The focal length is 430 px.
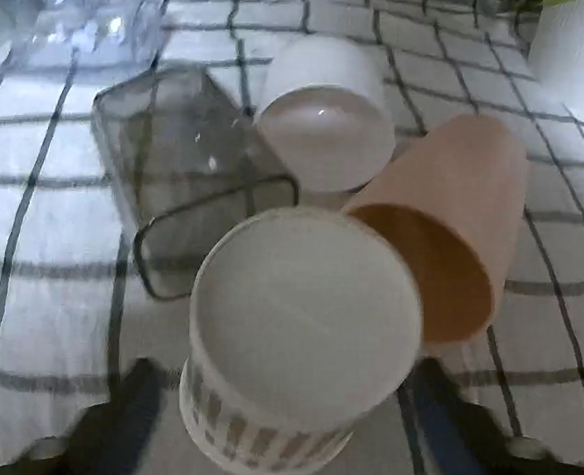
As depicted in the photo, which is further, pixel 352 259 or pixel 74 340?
pixel 74 340

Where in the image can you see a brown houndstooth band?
(267,445)

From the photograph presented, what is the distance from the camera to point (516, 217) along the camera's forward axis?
173 millimetres

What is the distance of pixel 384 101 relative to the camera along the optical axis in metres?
0.189

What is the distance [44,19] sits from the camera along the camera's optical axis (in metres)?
0.205

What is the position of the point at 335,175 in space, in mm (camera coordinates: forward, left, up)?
(214, -22, 31)

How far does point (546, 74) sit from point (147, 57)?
351mm

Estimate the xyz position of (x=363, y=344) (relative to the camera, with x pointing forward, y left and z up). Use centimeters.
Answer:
(8.9, -1.5, -2.3)

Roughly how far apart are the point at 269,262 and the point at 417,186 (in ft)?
0.246

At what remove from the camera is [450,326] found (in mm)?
167

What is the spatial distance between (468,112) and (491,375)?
195mm

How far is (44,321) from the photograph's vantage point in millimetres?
165

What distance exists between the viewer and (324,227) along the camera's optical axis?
0.325 feet

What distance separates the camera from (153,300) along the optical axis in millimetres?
180

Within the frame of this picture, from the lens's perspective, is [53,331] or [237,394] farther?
[53,331]

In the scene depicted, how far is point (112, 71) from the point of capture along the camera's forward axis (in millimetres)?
260

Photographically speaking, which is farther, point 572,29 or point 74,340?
point 572,29

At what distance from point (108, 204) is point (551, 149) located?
0.314 metres
